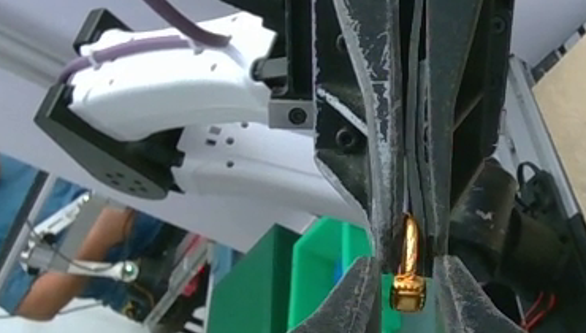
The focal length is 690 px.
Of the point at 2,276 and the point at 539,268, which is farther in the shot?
the point at 2,276

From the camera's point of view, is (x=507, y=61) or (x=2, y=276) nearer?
(x=507, y=61)

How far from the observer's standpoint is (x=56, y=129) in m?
0.494

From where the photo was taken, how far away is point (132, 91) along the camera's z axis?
0.448 m

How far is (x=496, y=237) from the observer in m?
0.503

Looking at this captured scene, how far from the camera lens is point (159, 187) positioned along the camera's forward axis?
538mm

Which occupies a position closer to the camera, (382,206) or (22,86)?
(382,206)

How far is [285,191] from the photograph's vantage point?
528mm

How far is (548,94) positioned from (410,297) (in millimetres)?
617

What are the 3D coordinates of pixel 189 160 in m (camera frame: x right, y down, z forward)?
(-0.074, -0.004, 0.531)

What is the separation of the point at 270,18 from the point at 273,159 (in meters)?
0.216

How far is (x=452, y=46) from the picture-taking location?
0.566ft

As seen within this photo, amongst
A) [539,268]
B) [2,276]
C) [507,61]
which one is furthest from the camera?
[2,276]

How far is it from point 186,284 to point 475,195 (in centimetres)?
131.1

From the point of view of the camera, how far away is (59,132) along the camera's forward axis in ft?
1.630

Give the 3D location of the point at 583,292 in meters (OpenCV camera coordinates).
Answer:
(0.236, 0.102, 0.525)

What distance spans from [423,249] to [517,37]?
2.221 ft

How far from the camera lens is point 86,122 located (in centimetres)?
49.4

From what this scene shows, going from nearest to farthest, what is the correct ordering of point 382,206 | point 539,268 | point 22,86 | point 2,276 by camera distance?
point 382,206 < point 539,268 < point 22,86 < point 2,276

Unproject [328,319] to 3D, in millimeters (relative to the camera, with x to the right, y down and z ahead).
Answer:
(6, 23, 103)

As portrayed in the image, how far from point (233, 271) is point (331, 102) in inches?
32.40

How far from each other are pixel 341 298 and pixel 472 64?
0.118 m

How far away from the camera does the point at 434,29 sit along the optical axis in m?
0.174
